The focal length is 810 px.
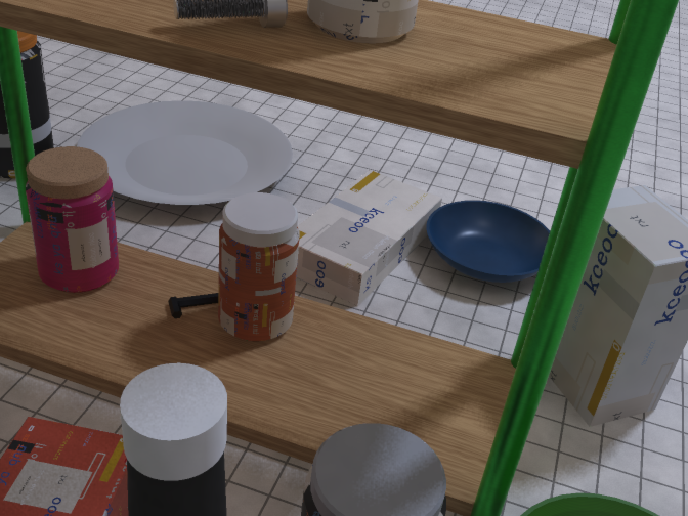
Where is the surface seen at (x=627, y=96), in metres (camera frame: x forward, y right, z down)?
(0.366, 0.129, -0.073)

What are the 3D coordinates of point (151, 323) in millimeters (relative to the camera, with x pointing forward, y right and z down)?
(678, -162, 55)

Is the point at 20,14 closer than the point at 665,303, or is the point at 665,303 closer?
the point at 20,14

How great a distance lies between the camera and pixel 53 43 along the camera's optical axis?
1.157m

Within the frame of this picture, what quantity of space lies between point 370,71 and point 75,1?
18.4 centimetres

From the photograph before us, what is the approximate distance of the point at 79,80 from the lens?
3.508 feet

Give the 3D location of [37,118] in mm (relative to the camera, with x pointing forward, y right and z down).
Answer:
(837, -318, -145)

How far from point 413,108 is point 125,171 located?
548mm

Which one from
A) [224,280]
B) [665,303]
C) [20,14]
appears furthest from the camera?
[224,280]

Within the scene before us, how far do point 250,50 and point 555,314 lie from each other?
22.2cm

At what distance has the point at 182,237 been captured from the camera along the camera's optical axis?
31.82 inches

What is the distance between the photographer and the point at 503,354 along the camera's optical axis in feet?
2.341

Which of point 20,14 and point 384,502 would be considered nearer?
point 384,502

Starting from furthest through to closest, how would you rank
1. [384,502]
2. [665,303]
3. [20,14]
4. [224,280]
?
[224,280] > [665,303] > [20,14] > [384,502]

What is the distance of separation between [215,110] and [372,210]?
0.960 ft

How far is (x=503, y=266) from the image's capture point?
0.815m

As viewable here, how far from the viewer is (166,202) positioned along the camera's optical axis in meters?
0.812

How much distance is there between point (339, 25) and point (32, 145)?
39.7cm

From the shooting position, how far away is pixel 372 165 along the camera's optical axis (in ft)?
3.164

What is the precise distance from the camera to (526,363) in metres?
0.469

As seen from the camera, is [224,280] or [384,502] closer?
[384,502]

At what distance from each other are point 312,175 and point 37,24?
0.489 meters

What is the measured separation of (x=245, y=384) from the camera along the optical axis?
2.074ft
